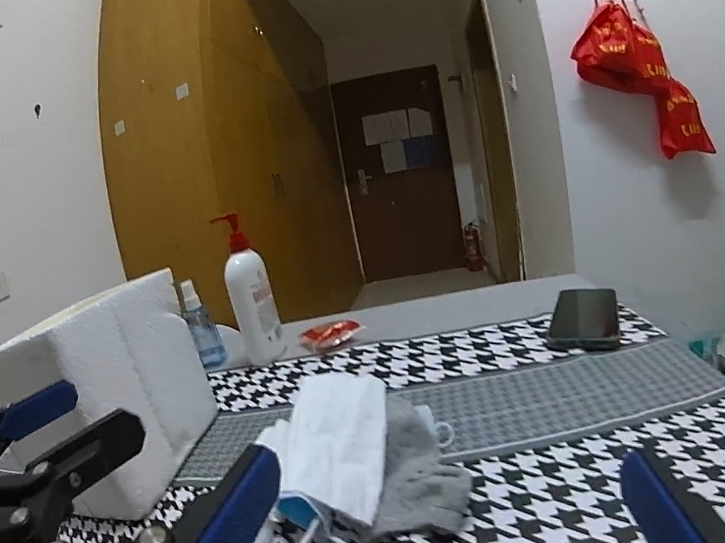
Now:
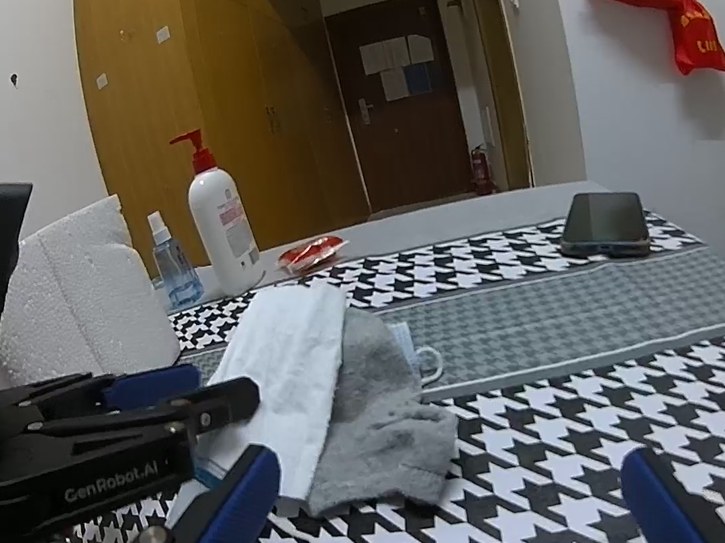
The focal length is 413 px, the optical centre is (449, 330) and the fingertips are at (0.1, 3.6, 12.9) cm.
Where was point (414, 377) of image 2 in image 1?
[437, 446]
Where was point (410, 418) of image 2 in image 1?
[436, 475]
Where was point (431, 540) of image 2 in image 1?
out of view
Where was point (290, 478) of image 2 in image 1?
[360, 510]
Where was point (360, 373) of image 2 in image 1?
[395, 441]
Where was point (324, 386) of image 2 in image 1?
[377, 447]
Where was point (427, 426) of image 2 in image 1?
[450, 479]
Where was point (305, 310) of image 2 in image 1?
[356, 393]
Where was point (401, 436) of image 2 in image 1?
[431, 486]
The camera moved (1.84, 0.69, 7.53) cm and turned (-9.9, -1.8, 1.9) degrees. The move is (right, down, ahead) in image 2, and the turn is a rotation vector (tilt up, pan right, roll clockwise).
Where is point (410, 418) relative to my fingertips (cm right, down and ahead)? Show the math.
Same point in image 1: (436, 475)
Lens distortion: small
With the camera's turn undone = (436, 475) rotated by (9.9, 1.8, -1.9) degrees = (453, 399)
Shift in x = 453 - 410 = 43 px
Pixels from centre = 453 - 449 = 4 px
Depth = (focal length × move right - pixels from centre × move ahead) / shift = (413 × 1.84 - 4 × 7.53) / 43 = (759.92 - 30.12) / 43 = 729.8 / 43 = 17.0 cm
Right of the camera = (x - centre x) × depth / focal length = (410 - 449) × 17.0 / 413 = -1.6 cm
Down from the camera = (y - centre y) × depth / focal length = (418 - 330) × 17.0 / 413 = 3.6 cm
From the fingertips = (right, down, depth) - fingertips = (-1.6, 3.6, 17.0) - (0.1, 3.6, 12.9) = (-1.7, 0.0, 4.1) cm
Is that point where the fingertips would close? no
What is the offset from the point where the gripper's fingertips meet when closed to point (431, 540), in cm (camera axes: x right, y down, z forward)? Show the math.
Same point in image 1: out of view, so can't triangulate
Depth ≈ 14.1 cm
Right of the camera ≈ -0.6 cm
Down from the camera ≈ 7.9 cm
From the fingertips = (right, down, depth) - fingertips = (-0.6, 7.9, 14.1) - (0.1, 3.6, 12.9) = (-0.7, 4.3, 1.2) cm
Is that point where the fingertips would close? no
